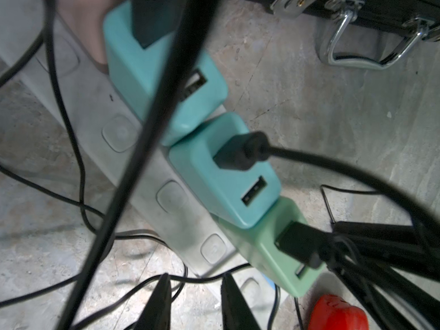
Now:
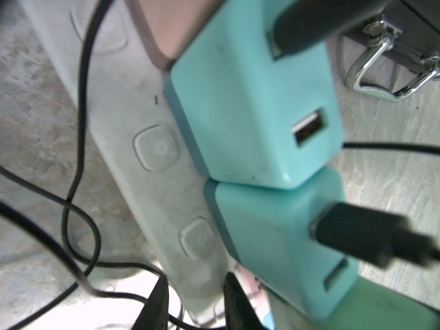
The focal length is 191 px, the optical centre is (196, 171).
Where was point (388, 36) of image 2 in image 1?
[349, 9]
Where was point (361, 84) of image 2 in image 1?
[336, 58]
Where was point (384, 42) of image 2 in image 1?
[346, 15]
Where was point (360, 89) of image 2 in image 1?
[336, 63]
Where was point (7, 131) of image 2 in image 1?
[26, 133]
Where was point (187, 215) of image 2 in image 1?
[159, 182]
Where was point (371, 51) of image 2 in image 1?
[336, 25]
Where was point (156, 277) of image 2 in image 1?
[149, 242]
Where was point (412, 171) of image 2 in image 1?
[418, 139]
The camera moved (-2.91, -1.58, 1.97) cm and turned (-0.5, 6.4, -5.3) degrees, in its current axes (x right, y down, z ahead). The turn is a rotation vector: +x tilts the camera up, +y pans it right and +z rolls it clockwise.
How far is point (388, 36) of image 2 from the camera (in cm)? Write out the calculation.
Match in image 1: (349, 9)
Lens distortion: small, but non-square pixels can throw off triangulation
Estimated depth ≈ 14.0 cm
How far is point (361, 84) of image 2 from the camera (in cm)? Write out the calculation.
Match in image 1: (336, 58)
Lens distortion: small, but non-square pixels can throw off triangulation
Estimated depth ≈ 17.3 cm
